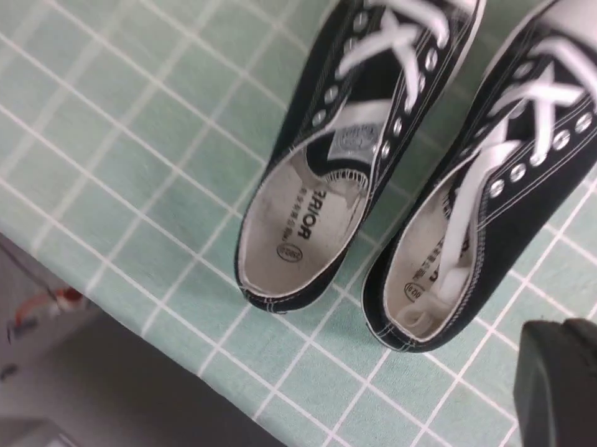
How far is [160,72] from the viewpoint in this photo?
15.81 inches

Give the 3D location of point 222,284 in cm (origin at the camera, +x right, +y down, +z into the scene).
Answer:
(-5.3, 4.2, 39.1)

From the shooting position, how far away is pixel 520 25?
373 millimetres

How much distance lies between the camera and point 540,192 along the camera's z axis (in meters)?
0.31

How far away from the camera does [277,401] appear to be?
0.38 metres

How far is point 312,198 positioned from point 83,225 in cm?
16.9

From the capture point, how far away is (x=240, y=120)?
39.6cm

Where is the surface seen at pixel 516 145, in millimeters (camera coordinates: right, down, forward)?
(119, -43, 305)

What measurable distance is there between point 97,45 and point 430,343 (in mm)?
303

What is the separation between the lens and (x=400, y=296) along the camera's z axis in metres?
0.32

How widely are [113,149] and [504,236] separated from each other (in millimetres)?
267

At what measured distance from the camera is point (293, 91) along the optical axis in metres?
0.39

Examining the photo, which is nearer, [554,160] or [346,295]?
[554,160]

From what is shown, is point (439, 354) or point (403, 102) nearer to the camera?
point (403, 102)

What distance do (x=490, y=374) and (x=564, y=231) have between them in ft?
0.36

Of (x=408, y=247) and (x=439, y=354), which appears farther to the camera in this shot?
(x=439, y=354)

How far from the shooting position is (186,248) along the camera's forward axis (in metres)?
0.39

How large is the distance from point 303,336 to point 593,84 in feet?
0.77

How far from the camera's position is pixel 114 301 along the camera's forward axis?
0.40 m

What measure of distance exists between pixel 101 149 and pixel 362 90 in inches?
7.66

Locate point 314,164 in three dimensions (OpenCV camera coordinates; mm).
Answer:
(9, -35, 328)
